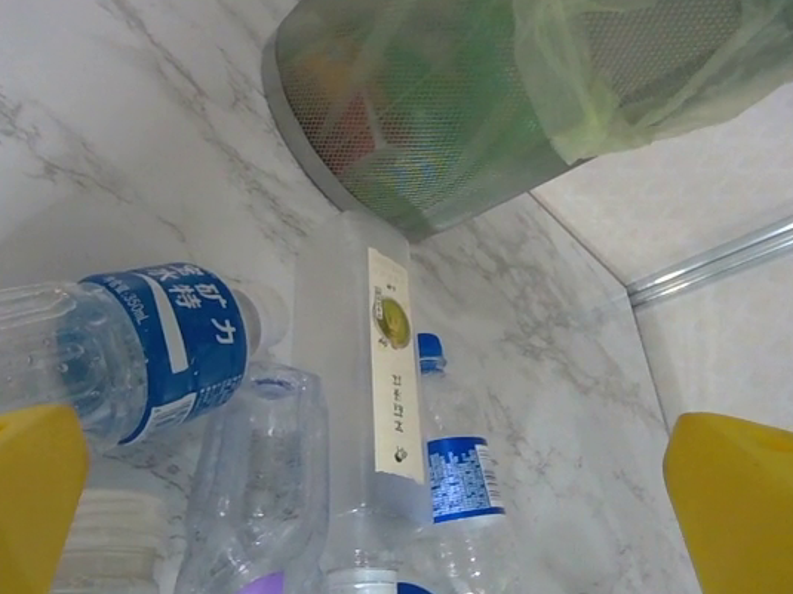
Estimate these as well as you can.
the on-screen vertical direction for getting the blue-labelled bottle @ (165, 344) to the bin @ (489, 68) is up
In this picture, the bin @ (489, 68) is positioned, with respect to the blue-labelled bottle @ (165, 344), to the right.
the bin @ (489, 68) is the destination; in depth from the camera, the blue-labelled bottle @ (165, 344) goes farther
